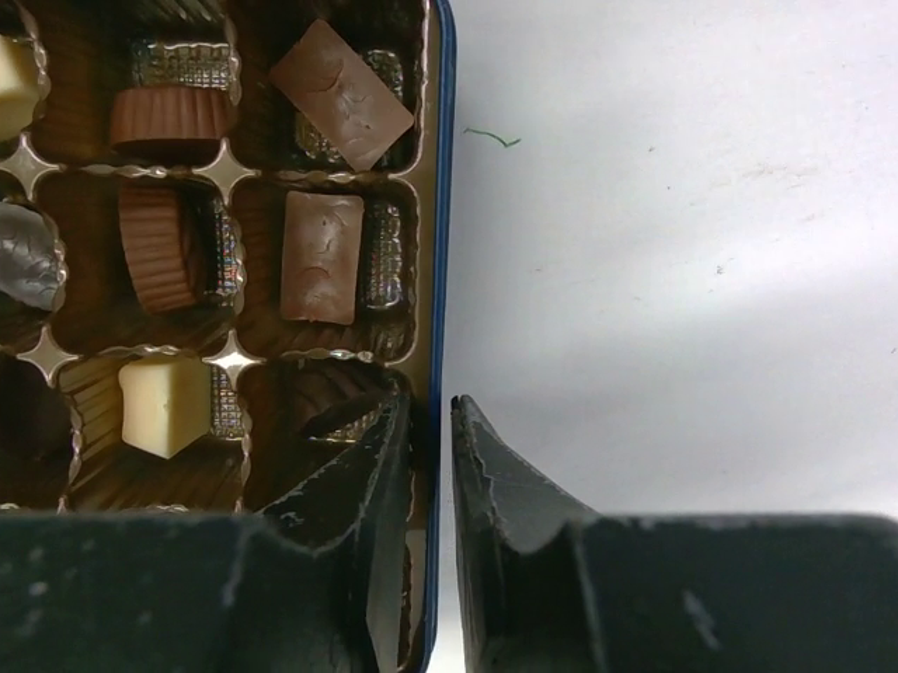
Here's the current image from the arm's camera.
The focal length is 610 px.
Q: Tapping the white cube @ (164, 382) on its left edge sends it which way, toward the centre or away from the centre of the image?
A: toward the centre
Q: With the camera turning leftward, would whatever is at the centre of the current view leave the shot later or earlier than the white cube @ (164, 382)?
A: earlier
